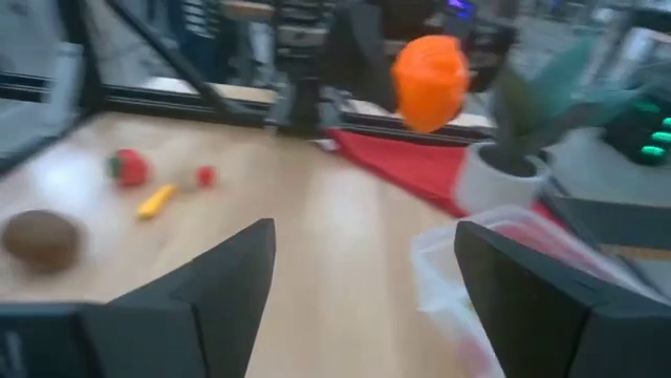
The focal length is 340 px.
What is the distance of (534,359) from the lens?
7.2 cm

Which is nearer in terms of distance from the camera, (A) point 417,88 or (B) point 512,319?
(B) point 512,319

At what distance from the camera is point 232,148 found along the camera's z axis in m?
0.536

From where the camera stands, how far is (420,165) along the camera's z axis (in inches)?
21.45

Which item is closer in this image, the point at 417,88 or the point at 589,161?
the point at 417,88

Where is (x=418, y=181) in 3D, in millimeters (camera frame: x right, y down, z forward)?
(126, -6, 507)

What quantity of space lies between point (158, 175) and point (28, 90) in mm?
346

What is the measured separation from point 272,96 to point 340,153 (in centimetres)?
24.5

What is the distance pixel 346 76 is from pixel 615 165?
10.238ft

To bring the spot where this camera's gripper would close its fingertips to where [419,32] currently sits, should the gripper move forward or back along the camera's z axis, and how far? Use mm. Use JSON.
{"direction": "forward", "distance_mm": 143}

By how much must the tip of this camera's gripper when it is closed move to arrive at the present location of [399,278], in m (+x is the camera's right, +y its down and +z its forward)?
(0.059, 0.081, 0.251)

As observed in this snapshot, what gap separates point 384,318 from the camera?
31.9 centimetres

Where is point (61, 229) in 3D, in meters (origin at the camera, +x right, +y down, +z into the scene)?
(-0.251, 0.041, 0.309)

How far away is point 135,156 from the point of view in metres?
0.422

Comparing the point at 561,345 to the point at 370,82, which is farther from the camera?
the point at 370,82

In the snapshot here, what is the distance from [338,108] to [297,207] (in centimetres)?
26.3

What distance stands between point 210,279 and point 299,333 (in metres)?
0.253

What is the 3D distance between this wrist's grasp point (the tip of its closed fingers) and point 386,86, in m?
0.124

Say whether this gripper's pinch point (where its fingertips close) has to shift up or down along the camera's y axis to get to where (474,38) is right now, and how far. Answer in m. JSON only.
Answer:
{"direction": "up", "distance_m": 0.125}

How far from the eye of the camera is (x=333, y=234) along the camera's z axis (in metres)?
0.404

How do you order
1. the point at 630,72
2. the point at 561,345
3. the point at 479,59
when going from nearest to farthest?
the point at 561,345, the point at 479,59, the point at 630,72

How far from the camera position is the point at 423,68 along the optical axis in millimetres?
185

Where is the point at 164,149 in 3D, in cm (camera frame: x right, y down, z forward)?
(-25.7, -5.3, 51.0)

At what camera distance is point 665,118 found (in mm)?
2422

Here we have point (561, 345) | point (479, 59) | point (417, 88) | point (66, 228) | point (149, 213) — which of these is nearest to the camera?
point (561, 345)

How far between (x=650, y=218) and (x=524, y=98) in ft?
7.621

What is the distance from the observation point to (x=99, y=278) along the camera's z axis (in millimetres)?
316
